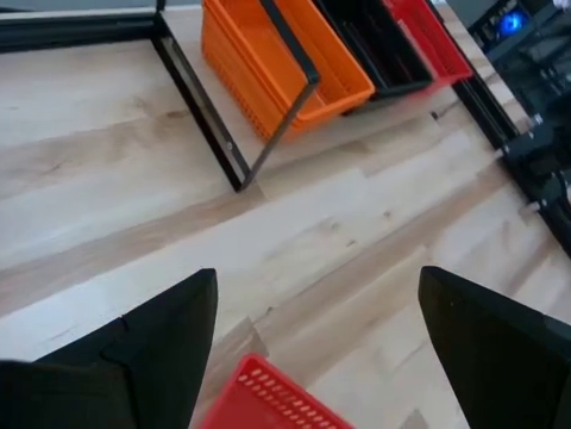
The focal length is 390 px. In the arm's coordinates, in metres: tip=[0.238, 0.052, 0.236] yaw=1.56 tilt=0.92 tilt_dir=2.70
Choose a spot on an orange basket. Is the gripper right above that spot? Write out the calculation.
Orange basket: pixel (299, 48)
Spot straight below the gripper: (147, 363)
Gap right in the picture ≈ 0.035 m
Gap up in the picture ≈ 0.185 m
Picture right, in the arm's axes = (cos(yaw), sin(yaw)) = (cos(1.56), sin(1.56)) = (0.011, 1.000)
Picture up, in the arm's axes = (-sin(yaw), cos(yaw)) = (-1.000, 0.011)
Move = gap right · picture right + gap up · picture up = 0.035 · (0.011, 1.000) + 0.185 · (-1.000, 0.011) = (-0.185, 0.037) m
New position = tip + move = (0.238, 0.052) + (-0.185, 0.037) = (0.053, 0.089) m
Length of the move = √((-0.185)² + 0.037²) = 0.189 m
Lined up (within 0.02 m)? 0.189 ≥ 0.02, so no
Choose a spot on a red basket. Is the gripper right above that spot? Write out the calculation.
Red basket: pixel (264, 403)
Spot straight below the gripper: (147, 363)
Gap right in the picture ≈ 0.100 m
Gap up in the picture ≈ -0.028 m
Picture right, in the arm's axes = (cos(yaw), sin(yaw)) = (cos(1.56), sin(1.56)) = (0.011, 1.000)
Picture up, in the arm's axes = (-sin(yaw), cos(yaw)) = (-1.000, 0.011)
Move = gap right · picture right + gap up · picture up = 0.100 · (0.011, 1.000) + (-0.028) · (-1.000, 0.011) = (0.029, 0.100) m
New position = tip + move = (0.238, 0.052) + (0.029, 0.100) = (0.267, 0.152) m
Length of the move = √(0.029² + 0.100²) = 0.104 m
Lined up (within 0.02 m)? 0.104 ≥ 0.02, so no
